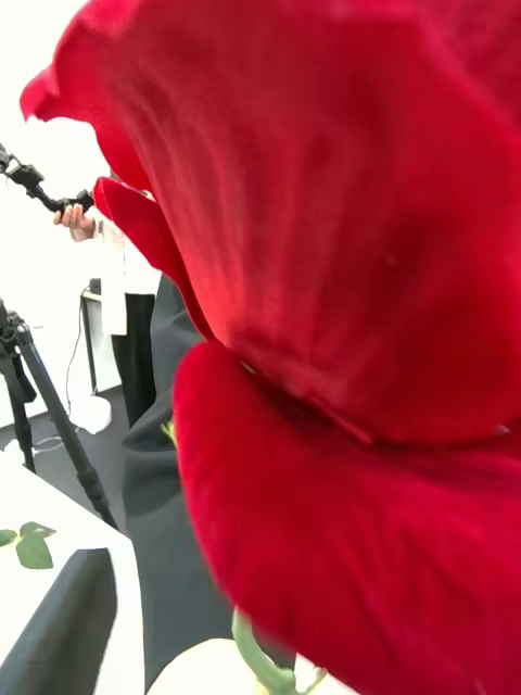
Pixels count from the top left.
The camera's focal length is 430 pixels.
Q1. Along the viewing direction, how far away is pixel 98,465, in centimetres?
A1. 209.1 centimetres from the camera.

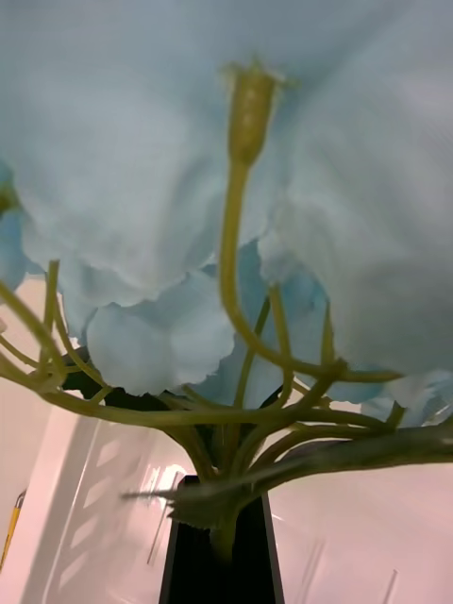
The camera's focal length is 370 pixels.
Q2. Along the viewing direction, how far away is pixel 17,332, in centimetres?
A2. 31.9 centimetres from the camera.

